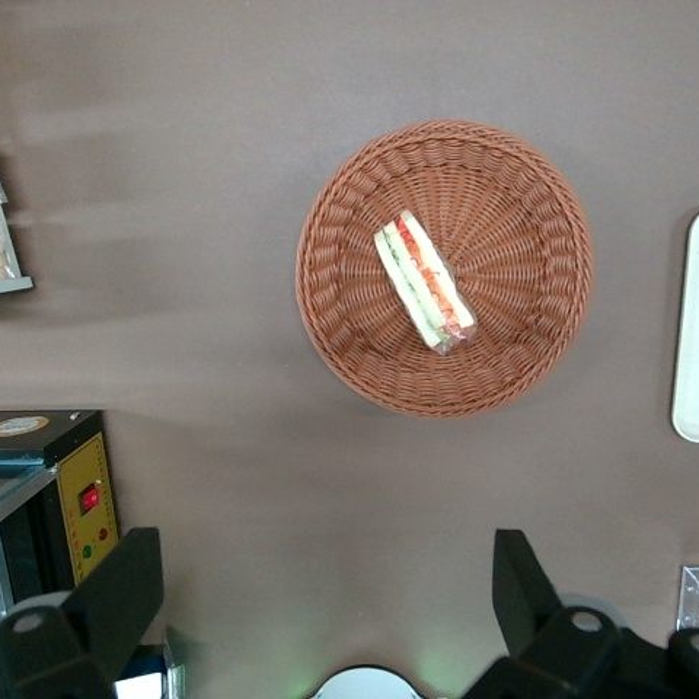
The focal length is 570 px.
### Is the basket seen at (514, 191) narrow enough to go between the gripper's fingers at their full opening of 60 cm? Answer in JSON.
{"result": true}

### With the gripper camera fixed, should the basket seen at (514, 191) be shifted right or left to centre it horizontally? Answer in JSON.
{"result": "left"}

### i want the sandwich seen at (423, 283) where the basket seen at (514, 191) is. how far left/right, up/down and forward/back in camera terms? Give it in centimeters. Round it. Use signs: + is left and down and forward. Answer in JSON.
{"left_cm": -10, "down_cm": -10, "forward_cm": 5}

